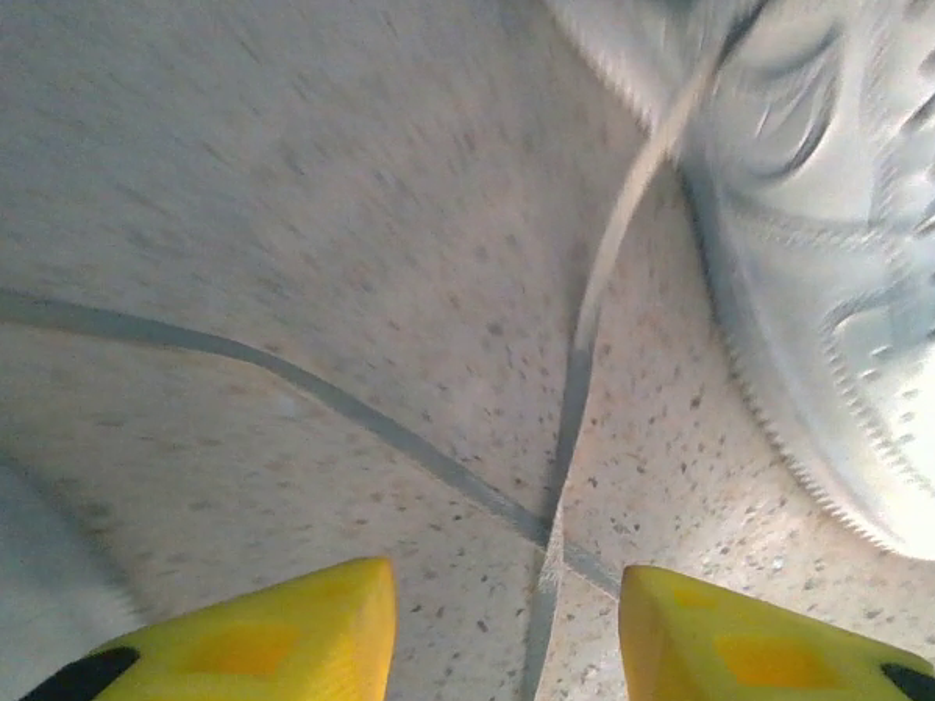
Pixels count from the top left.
- Where's the shoe @ 840,156 relative to the claw, left or right?
1: left
2: right
- 2
- Along the gripper's axis, how far is the shoe @ 840,156 ahead of the jaws?
1: 146 millimeters
2: 92 millimeters
3: 232 millimeters
- 2
- For the hand to aim right at the shoe @ 840,156, up or down according to its camera?
1: down
2: up
- 2
